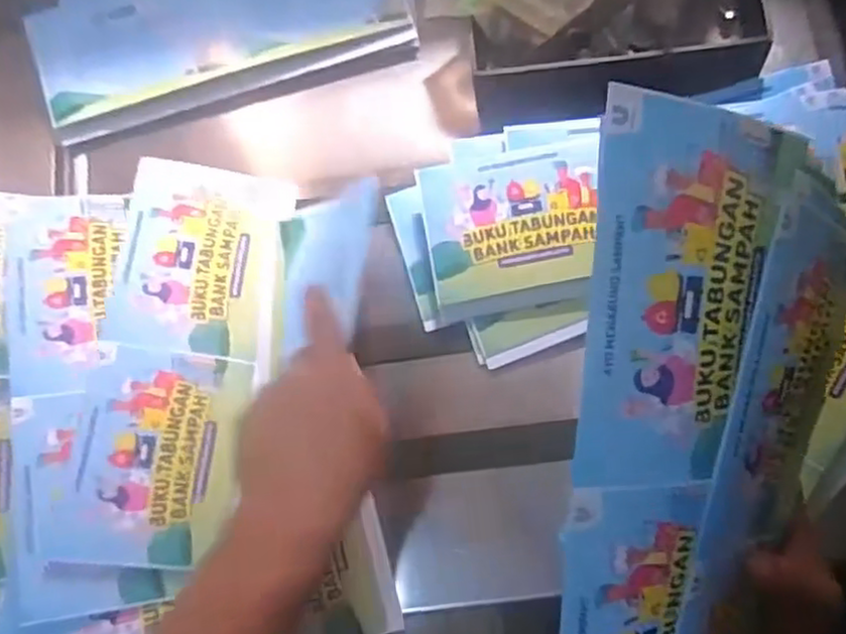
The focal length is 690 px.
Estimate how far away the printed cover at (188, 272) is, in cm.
53.0
